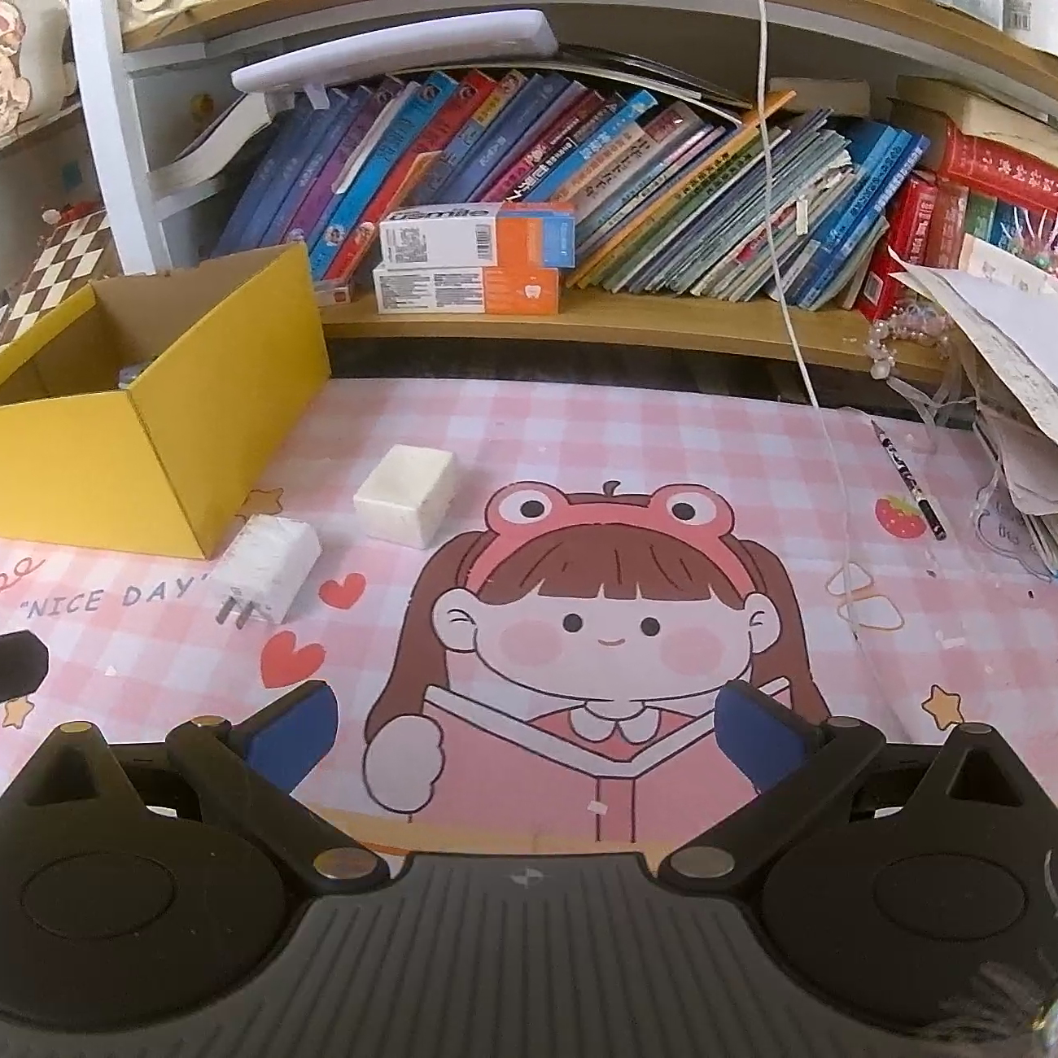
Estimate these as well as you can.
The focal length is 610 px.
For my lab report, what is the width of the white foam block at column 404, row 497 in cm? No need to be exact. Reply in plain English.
The width across the white foam block at column 404, row 497 works out to 5cm.
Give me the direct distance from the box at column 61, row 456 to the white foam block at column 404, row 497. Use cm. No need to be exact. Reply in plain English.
The distance from the box at column 61, row 456 to the white foam block at column 404, row 497 is 21cm.
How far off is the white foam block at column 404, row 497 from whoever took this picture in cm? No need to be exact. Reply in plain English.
From the viewpoint of this photo, the white foam block at column 404, row 497 is 31cm away.
